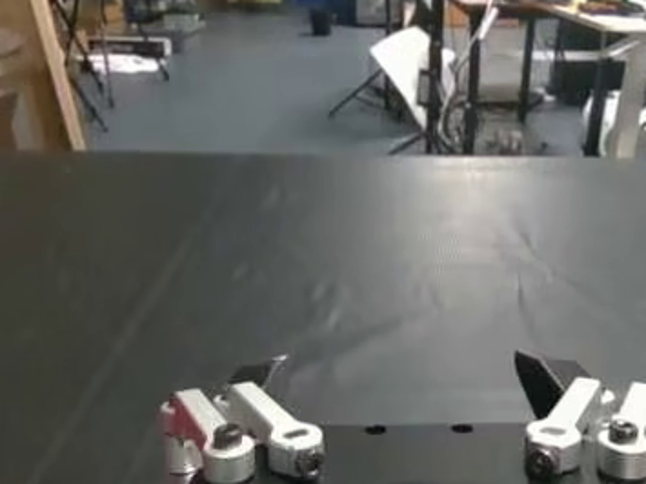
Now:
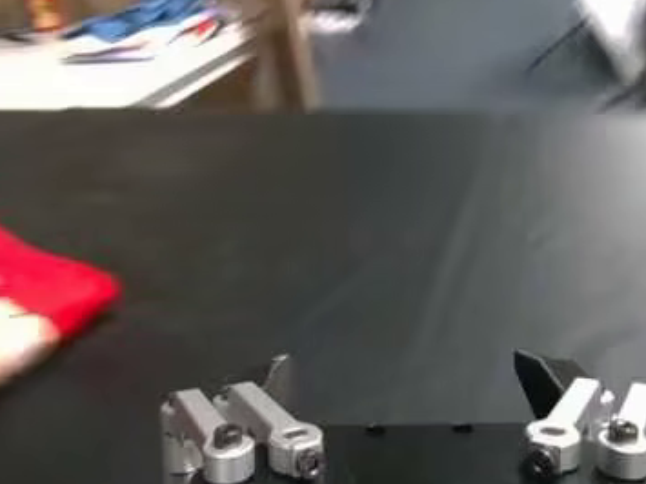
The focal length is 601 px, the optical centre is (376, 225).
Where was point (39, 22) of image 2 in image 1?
out of view
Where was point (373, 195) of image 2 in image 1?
[86, 240]
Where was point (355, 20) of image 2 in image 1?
[156, 63]
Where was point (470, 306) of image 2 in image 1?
[156, 348]
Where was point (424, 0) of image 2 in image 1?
[229, 47]
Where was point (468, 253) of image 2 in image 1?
[169, 295]
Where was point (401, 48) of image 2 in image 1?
[202, 92]
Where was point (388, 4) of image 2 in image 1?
[191, 48]
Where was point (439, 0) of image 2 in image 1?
[243, 48]
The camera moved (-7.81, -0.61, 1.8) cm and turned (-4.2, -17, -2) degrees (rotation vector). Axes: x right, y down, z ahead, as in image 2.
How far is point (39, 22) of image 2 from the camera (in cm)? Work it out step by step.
Match in image 1: out of view, so can't triangulate
Depth ≈ 137.5 cm
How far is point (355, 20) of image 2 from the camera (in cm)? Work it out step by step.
Match in image 1: (156, 63)
Lens distortion: small
Corrected for the turn = (156, 63) rotated by (4.2, 17, 2) degrees = (347, 21)
Disparity in x = 347 − 355 = -8 px, too small to triangulate
Depth ≈ 450.2 cm
